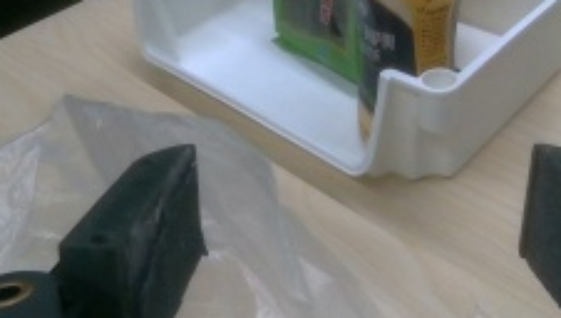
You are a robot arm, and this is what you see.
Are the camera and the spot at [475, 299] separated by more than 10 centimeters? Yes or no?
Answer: yes
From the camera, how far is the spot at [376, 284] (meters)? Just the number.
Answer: 0.264
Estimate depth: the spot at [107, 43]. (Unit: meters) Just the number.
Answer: 0.486
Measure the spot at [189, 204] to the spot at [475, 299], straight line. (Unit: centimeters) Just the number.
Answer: 19.6
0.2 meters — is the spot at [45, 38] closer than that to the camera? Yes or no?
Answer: no
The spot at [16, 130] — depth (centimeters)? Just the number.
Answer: 41.0
